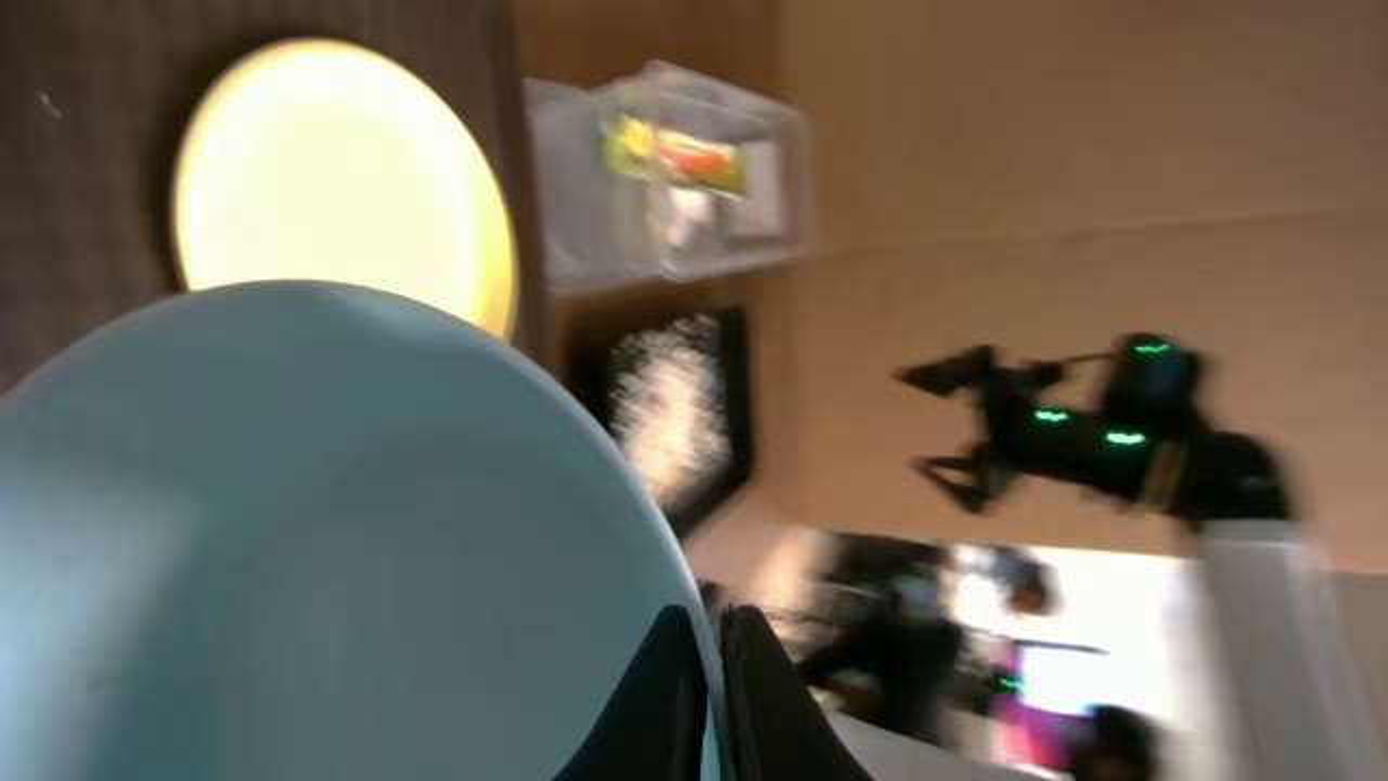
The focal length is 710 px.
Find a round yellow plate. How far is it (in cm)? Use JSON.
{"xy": [335, 185], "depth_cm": 33.3}
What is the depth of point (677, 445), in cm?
66.6
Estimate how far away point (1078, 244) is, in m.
0.849
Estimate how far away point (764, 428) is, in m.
0.892
